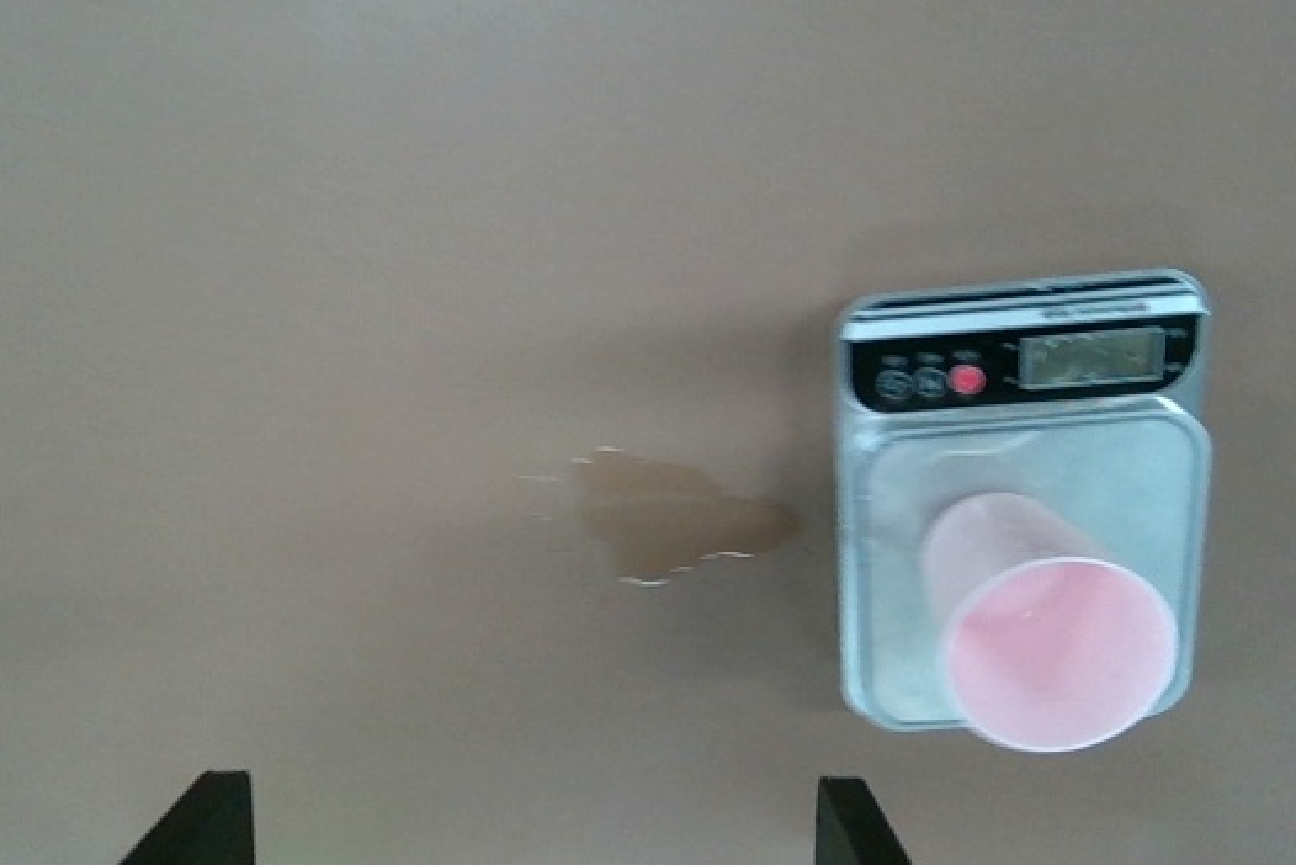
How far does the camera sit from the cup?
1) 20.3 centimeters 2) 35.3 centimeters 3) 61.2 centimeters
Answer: 2
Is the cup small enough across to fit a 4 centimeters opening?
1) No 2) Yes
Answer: 1
